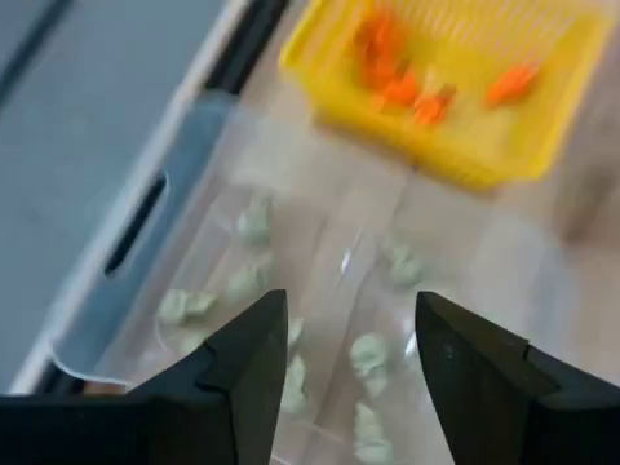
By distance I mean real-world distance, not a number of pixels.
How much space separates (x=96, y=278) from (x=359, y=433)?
164mm

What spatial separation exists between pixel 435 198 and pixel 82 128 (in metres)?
1.03

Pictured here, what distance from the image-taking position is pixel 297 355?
9.15 inches

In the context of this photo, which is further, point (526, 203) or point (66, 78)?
point (66, 78)

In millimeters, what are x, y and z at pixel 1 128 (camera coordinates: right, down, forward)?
(-777, -262, 1057)

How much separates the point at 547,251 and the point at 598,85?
12.2 cm

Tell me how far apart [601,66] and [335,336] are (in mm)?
254

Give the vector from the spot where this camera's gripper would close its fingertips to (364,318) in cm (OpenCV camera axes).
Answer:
(2.1, 3.1, 14.0)

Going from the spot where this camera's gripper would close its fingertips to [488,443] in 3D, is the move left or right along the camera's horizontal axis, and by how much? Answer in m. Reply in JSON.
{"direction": "right", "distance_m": 0.019}

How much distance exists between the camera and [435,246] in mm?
258

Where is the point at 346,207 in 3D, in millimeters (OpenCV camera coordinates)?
(23, -16, 267)

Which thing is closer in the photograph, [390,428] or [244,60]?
[390,428]

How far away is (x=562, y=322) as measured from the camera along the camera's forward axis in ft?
0.79

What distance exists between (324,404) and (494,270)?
0.13 metres

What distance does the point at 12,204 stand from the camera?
100.3 centimetres

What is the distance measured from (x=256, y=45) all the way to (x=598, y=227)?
9.83 inches

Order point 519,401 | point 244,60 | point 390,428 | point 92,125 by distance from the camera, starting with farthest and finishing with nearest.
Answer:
1. point 92,125
2. point 244,60
3. point 390,428
4. point 519,401

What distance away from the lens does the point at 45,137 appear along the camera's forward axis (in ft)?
3.40

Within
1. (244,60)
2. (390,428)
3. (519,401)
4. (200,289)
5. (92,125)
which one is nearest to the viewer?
(519,401)

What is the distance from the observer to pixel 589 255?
250mm

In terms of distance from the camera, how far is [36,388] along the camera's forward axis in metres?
0.23

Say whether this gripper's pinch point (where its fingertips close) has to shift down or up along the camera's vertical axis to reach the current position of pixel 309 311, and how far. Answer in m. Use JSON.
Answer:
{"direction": "down", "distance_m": 0.028}

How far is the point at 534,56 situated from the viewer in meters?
0.26

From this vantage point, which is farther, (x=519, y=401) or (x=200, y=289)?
(x=200, y=289)

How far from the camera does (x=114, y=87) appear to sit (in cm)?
105.3

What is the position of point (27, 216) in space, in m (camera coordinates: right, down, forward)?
(-0.671, -0.038, 0.994)

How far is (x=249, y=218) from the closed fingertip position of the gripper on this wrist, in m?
0.15
